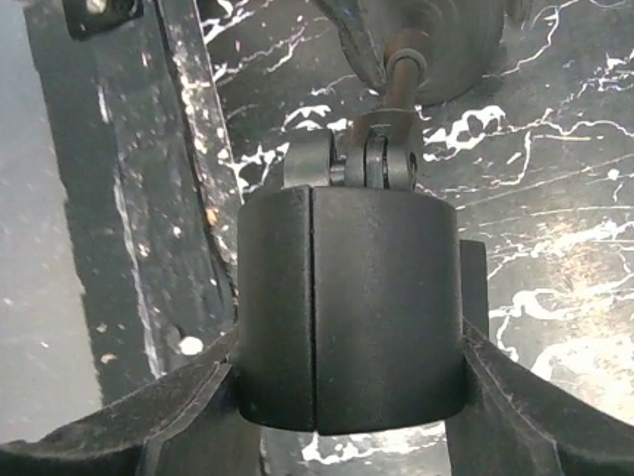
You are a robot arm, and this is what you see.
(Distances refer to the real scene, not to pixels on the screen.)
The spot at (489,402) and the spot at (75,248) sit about 46.2 cm from each other.
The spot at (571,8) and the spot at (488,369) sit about 36.8 cm from each other.
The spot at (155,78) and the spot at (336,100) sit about 16.1 cm from each other.
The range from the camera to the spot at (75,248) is 49.0 cm.
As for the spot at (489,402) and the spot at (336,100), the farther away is the spot at (336,100).
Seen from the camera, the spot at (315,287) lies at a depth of 10.9 cm.
